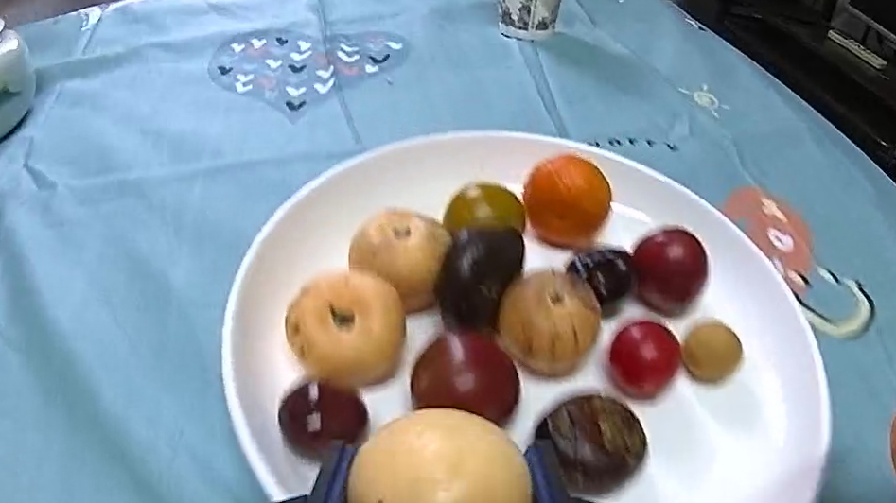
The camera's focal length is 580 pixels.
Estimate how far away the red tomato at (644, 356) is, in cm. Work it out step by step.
Physical size ≈ 3.1 cm
Edge pixels: (644, 320), (644, 397)
Size in pixels = 397 - 320 = 77 px
Depth = focal length × physical size / size in pixels = 580 × 3.1 / 77 = 23.4 cm
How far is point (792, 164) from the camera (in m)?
0.372
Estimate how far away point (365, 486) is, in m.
0.104
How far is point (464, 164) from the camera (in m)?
0.303
